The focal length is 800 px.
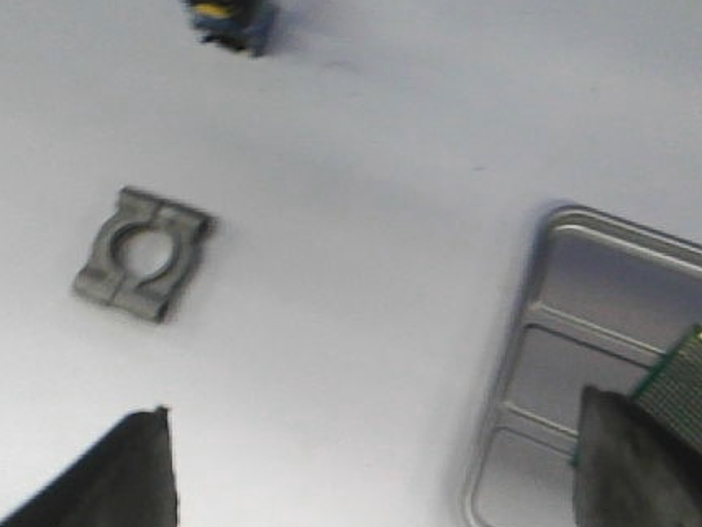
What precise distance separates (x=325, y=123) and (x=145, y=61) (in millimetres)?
90

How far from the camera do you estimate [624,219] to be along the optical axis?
342 mm

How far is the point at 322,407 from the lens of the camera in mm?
318

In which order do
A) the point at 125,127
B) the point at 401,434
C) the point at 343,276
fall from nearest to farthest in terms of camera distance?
the point at 401,434
the point at 343,276
the point at 125,127

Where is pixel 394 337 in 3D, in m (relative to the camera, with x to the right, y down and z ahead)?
(0.018, 0.030, 0.328)

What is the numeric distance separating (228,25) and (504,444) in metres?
0.212

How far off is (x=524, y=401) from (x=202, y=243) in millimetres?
148

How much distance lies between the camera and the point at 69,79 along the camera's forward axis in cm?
37.0

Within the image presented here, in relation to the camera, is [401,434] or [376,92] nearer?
[401,434]

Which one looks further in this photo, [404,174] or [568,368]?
[404,174]

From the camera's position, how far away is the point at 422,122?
360mm

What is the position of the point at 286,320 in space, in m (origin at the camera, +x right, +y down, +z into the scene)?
(-0.027, 0.024, 0.331)

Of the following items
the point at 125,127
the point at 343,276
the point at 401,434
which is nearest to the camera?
the point at 401,434

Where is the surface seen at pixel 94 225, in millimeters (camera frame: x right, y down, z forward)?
(-109, -16, 345)

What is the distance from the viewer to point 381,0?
0.383 metres

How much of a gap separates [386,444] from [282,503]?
0.045m

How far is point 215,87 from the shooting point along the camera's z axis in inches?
14.48

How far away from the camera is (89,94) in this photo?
36.8 centimetres

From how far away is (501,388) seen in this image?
1.041ft

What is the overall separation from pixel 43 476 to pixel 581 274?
0.742ft

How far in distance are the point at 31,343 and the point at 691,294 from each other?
269 mm

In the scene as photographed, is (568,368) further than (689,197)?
No

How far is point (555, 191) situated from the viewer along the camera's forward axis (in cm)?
34.8
